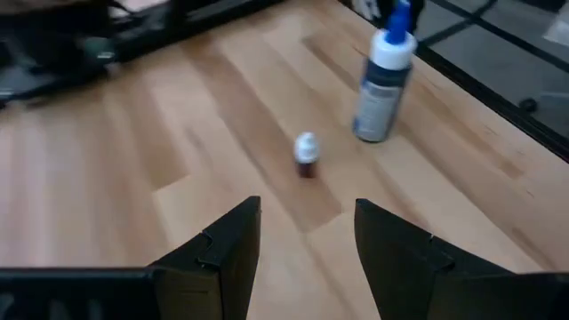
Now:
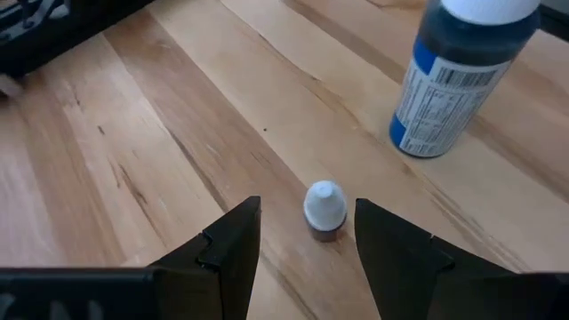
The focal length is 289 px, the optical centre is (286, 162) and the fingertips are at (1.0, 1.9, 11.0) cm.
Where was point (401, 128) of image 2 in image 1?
[357, 121]
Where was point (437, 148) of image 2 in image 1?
[375, 134]
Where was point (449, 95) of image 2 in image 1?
[376, 101]
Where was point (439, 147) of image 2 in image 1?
[375, 133]
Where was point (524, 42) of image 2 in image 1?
[406, 77]
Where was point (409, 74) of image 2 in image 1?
[360, 89]
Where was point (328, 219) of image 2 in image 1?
[309, 155]
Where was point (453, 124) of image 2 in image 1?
[380, 118]
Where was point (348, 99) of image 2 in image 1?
[332, 104]
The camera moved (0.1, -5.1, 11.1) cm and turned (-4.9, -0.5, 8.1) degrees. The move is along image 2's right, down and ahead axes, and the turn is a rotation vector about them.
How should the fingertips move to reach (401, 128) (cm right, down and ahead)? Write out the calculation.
Match in image 1: (357, 121)
Lens distortion: small
Without the rotation = (357, 121) rotated by (4.9, 0.5, -8.1) degrees = (353, 85)
Disparity in x = 353 - 401 = -48 px
Pixels from centre = 353 - 286 = 67 px
Depth = (focal length × move right - pixels from centre × move ahead) / disparity = (289 × 0.1 - 67 × 11.1) / (-48) = (28.9 - 743.7) / (-48) = -714.8 / (-48) = 14.9 cm
Right of the camera = (x - centre x) × depth / focal length = (401 - 286) × 14.9 / 289 = 5.9 cm
Down from the camera = (y - centre y) × depth / focal length = (128 - 162) × 14.9 / 289 = -1.8 cm
Offset = (right, down, depth) - fingertips = (5.9, -1.8, 14.9) - (1.0, 1.9, 11.0) = (4.9, -3.7, 3.9) cm
Would the fingertips close on that exact spot? no
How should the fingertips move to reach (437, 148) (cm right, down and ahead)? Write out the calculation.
Match in image 1: (375, 134)
Lens distortion: small
Without the rotation = (375, 134) rotated by (4.9, 0.5, -8.1) degrees = (372, 96)
Disparity in x = 372 - 437 = -65 px
Pixels from centre = 372 - 286 = 86 px
Depth = (focal length × move right - pixels from centre × move ahead) / disparity = (289 × 0.1 - 86 × 11.1) / (-65) = (28.9 - 954.6) / (-65) = -925.7 / (-65) = 14.2 cm
Right of the camera = (x - centre x) × depth / focal length = (437 - 286) × 14.2 / 289 = 7.4 cm
Down from the camera = (y - centre y) × depth / focal length = (148 - 162) × 14.2 / 289 = -0.7 cm
Offset = (right, down, depth) - fingertips = (7.4, -0.7, 14.2) - (1.0, 1.9, 11.0) = (6.4, -2.6, 3.2) cm
Would the fingertips close on that exact spot? no
